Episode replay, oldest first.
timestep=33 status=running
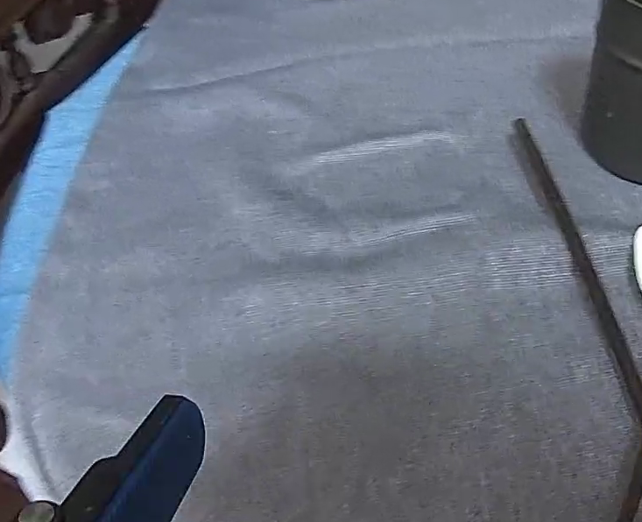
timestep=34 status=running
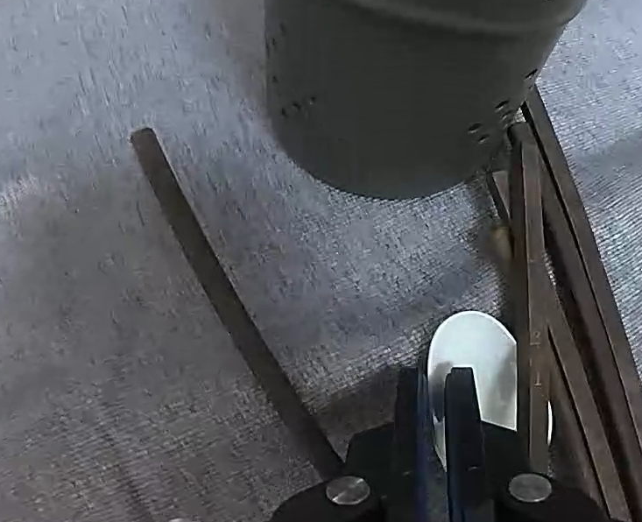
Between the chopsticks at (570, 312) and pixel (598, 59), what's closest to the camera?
chopsticks at (570, 312)

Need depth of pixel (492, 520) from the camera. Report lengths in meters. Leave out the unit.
0.074

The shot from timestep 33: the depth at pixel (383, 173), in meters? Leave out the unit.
0.319

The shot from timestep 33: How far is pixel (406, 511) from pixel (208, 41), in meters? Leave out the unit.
0.430

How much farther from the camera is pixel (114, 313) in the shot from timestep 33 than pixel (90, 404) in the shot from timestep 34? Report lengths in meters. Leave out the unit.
0.147

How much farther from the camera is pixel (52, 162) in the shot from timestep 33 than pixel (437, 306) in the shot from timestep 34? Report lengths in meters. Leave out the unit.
0.240

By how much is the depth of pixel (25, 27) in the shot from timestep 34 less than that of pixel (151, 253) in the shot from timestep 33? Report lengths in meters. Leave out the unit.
0.115

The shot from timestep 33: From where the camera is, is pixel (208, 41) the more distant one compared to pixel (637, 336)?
Yes

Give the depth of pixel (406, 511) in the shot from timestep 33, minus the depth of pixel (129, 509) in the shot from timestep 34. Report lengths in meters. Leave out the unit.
0.065

